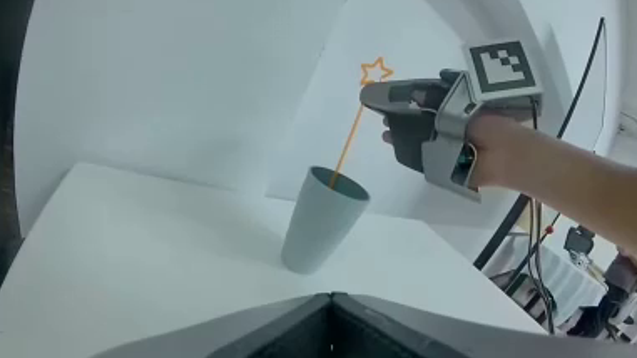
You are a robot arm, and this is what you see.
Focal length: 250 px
[request] How about the cup, does it exceed 10 centimetres across? Format: JSON
[reply] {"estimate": false}
[request] What depth does the camera see the cup at in cm? Format: JSON
[reply] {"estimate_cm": 26.6}
[request] how long the cup in real life
Measure in cm. Format: JSON
[reply] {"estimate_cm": 13.1}
